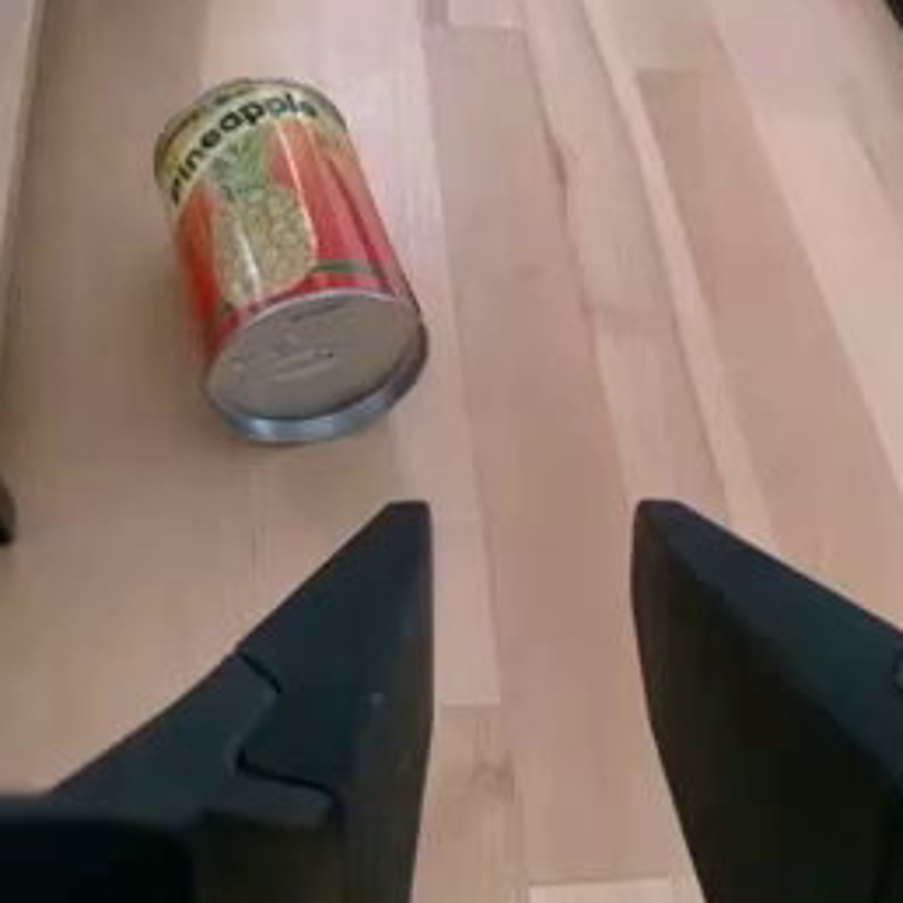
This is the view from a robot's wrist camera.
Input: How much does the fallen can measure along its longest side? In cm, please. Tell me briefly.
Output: My estimate is 11.7 centimetres.
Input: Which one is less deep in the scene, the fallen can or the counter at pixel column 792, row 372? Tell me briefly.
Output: The closer one is the fallen can.
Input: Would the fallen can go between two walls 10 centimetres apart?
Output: yes
